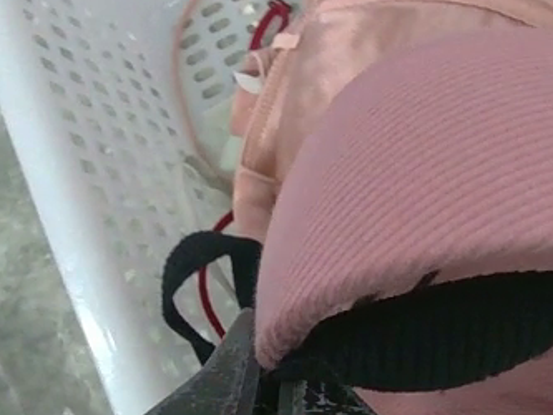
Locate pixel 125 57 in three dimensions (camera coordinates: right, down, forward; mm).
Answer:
(-63, -63, 309)

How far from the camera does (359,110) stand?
11.3 cm

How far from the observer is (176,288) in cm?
23.6

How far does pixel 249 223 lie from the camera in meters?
0.248

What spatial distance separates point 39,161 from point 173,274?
55 millimetres

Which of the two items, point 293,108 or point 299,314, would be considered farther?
point 293,108

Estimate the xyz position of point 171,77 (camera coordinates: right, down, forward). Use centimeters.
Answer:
(-4.7, -5.9, 33.4)

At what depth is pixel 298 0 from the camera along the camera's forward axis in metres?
0.333

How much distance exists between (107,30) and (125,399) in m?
0.164

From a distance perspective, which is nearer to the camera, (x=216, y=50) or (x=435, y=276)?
(x=435, y=276)

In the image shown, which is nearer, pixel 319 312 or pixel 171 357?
pixel 319 312

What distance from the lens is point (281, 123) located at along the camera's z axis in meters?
0.249

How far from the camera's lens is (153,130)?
301 mm

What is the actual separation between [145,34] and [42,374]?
0.528ft

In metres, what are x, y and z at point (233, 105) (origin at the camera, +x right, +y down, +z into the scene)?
(-0.018, -0.043, 0.306)

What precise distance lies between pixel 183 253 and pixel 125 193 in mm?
36

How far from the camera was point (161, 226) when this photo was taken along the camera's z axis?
262mm

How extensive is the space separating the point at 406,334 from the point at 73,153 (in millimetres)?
157

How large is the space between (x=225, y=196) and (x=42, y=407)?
5.04 inches

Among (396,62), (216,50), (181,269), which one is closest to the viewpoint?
(396,62)

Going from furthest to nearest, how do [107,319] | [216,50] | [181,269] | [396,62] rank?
[216,50] > [181,269] > [107,319] > [396,62]

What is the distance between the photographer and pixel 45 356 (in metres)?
0.328

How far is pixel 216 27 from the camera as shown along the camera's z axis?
0.344 m
